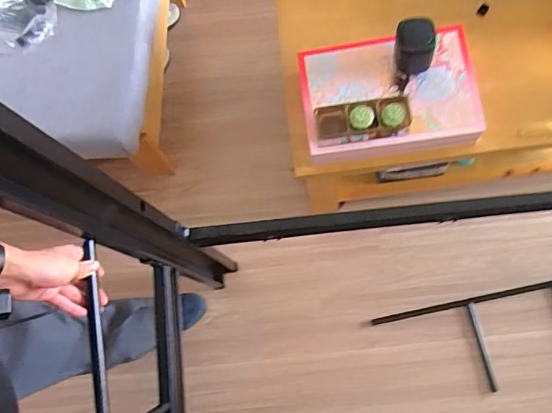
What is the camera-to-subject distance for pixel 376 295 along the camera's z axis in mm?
1364

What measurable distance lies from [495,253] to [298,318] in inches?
25.00

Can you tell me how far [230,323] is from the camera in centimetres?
142.0

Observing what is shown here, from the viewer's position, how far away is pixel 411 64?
919mm

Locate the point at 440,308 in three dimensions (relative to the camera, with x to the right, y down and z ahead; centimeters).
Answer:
(48.7, 30.2, 133.7)

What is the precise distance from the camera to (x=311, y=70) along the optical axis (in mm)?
1048

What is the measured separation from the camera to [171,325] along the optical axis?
96.5cm

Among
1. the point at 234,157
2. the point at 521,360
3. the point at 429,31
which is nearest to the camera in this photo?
the point at 429,31

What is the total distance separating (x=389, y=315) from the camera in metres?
1.343

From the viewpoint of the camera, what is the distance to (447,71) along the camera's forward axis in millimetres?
967

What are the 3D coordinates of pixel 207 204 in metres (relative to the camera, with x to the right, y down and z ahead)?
(-0.223, -0.006, 1.572)

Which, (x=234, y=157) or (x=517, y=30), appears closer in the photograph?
(x=517, y=30)

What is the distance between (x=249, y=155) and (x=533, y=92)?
2.948ft

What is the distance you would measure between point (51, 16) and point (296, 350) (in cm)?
119.9

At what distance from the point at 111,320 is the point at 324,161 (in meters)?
0.551

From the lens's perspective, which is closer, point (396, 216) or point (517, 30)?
point (396, 216)

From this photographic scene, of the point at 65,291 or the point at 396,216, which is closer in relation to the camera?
the point at 65,291

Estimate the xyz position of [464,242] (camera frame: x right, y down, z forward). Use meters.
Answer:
(0.587, 0.113, 1.393)

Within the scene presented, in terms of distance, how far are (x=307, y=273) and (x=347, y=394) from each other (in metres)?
0.364

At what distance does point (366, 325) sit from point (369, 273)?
15.5 centimetres

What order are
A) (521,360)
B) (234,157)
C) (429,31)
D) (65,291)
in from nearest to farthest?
(65,291)
(429,31)
(521,360)
(234,157)

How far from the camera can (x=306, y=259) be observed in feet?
4.731

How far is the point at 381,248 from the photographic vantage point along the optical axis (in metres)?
1.414
